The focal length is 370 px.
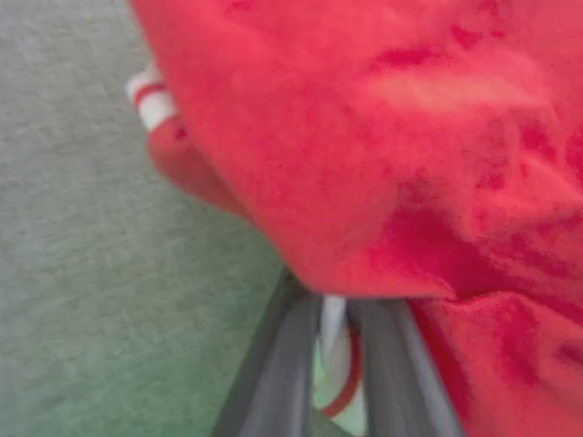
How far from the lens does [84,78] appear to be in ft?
0.35

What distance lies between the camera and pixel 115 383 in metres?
0.09

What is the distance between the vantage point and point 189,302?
0.09m

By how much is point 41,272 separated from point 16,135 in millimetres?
37

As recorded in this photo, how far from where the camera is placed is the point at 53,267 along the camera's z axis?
0.09 m

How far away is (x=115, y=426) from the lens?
0.09m

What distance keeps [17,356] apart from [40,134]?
2.15 inches

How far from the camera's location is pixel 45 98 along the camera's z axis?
103 mm

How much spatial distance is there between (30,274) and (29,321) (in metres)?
0.01

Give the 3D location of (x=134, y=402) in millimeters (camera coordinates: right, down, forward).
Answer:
(-37, 43, 92)

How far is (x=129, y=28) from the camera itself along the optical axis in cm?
11.3

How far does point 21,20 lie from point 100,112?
0.124ft

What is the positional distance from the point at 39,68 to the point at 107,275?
62 mm

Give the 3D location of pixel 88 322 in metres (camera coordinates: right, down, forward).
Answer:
(-0.047, 0.024, 0.091)

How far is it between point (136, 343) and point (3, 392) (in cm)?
2.9

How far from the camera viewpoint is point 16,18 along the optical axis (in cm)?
10.7

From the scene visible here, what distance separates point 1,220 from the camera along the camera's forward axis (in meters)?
0.09

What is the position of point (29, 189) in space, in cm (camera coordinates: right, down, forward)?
(-6.5, -0.7, 9.6)
